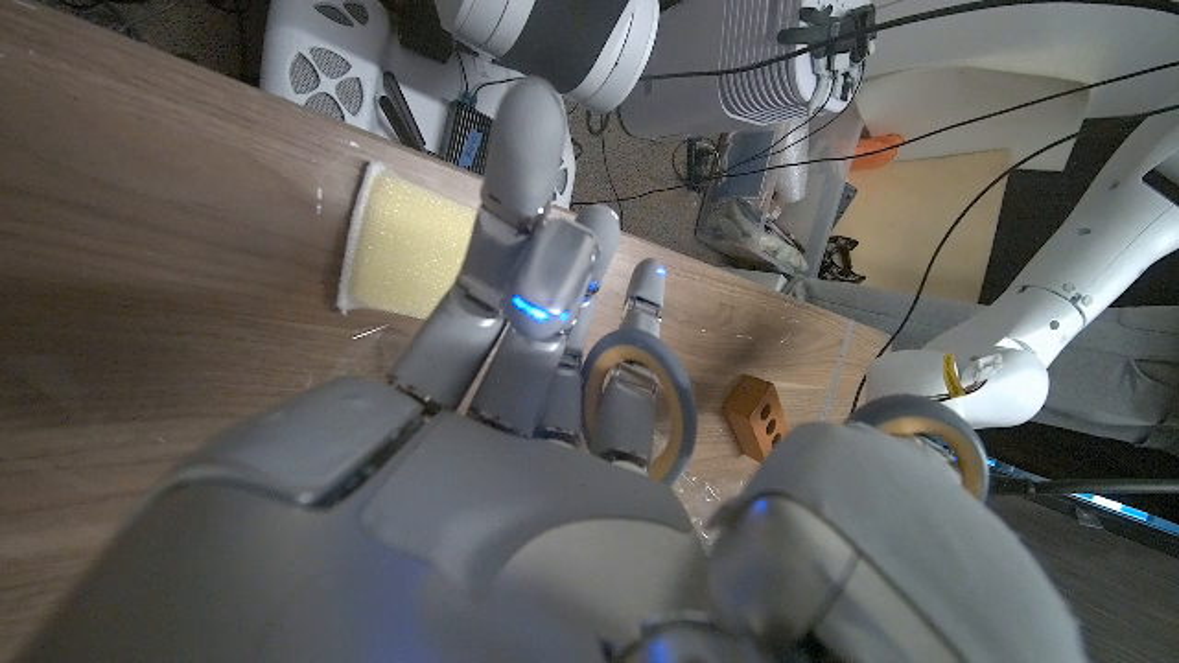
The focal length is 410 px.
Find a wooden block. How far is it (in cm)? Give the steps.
Position in the image: (750, 407)
Endpoints: (732, 427), (779, 406)
Size in pixels = sqrt((779 - 732)**2 + (427 - 406)**2) = 51 px
Physical size ~ 6.3 cm
Distance = focal length * physical size / size in pixels = 410 * 6.3 / 51 = 50.6 cm
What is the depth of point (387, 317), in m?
0.260
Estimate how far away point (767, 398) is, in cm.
49.0
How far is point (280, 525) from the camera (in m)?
0.053
